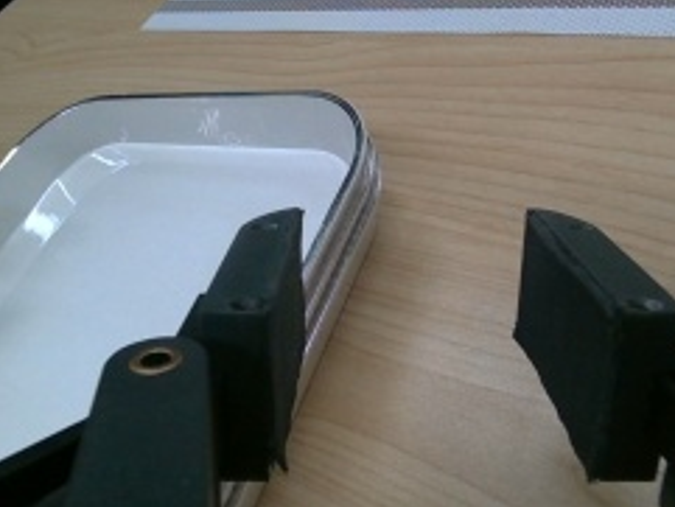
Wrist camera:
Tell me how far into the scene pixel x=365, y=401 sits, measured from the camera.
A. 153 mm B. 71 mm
A. 153 mm
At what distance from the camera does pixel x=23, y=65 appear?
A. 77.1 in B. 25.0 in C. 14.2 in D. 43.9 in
C. 14.2 in
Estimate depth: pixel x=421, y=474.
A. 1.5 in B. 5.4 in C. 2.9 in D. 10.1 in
B. 5.4 in
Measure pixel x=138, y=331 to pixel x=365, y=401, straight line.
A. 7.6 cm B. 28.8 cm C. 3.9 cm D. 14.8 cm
A. 7.6 cm
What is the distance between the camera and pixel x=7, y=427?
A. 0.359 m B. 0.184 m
B. 0.184 m
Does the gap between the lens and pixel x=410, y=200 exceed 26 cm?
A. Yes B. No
B. No
